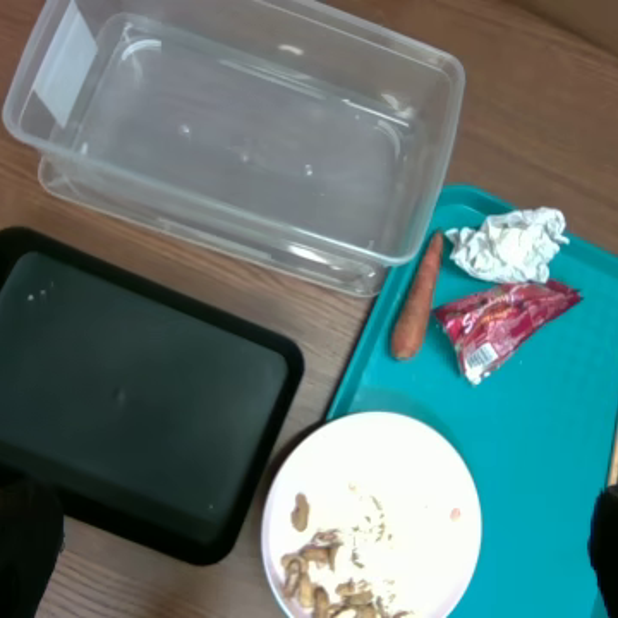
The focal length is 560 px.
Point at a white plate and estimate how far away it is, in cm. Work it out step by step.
Pixel: (378, 454)
Opposite edges: (264, 515), (479, 513)
Apparent span = √((479 − 264)² + (515 − 513)²) = 215 px
Real span ≈ 18.6 cm
Distance = focal length × real span ÷ apparent span = 560 × 18.6 ÷ 215 = 48.4 cm
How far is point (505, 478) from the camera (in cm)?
49.9
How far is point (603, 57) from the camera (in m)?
0.601
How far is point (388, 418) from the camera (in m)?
0.474
